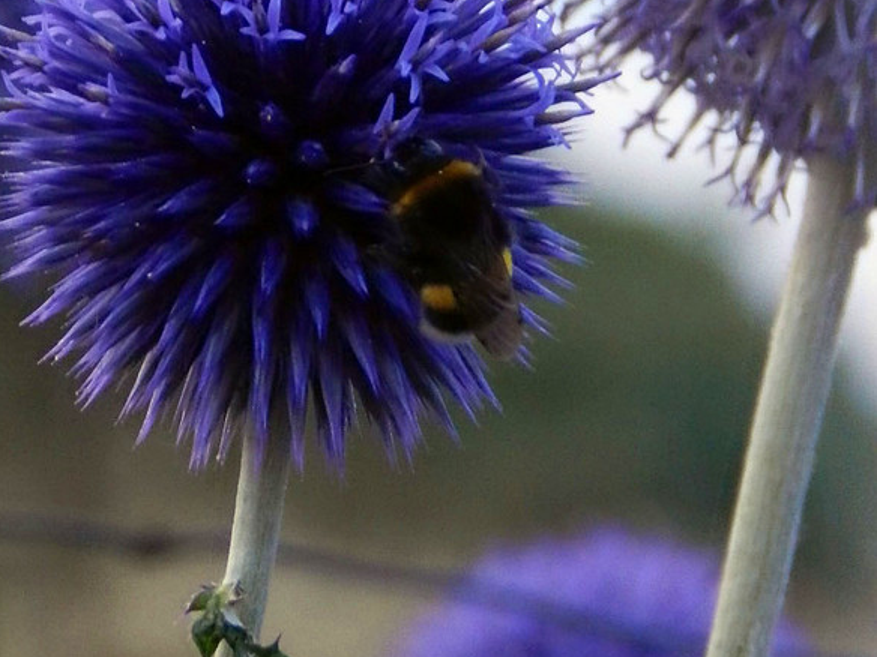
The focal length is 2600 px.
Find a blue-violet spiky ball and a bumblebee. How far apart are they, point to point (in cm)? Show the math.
Blue-violet spiky ball: at (280, 150), depth: about 19.9 cm
Bumblebee: at (457, 254), depth: about 19.6 cm
Difference across the image: about 1.6 cm
Depth difference = 19.9 - 19.6 = 0.3 cm
Total distance = sqrt(difference across the image^2 + depth difference^2) = sqrt(1.6^2 + 0.3^2) = 1.6 cm
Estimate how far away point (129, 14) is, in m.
0.20
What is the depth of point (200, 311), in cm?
20.0
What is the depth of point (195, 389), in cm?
20.4
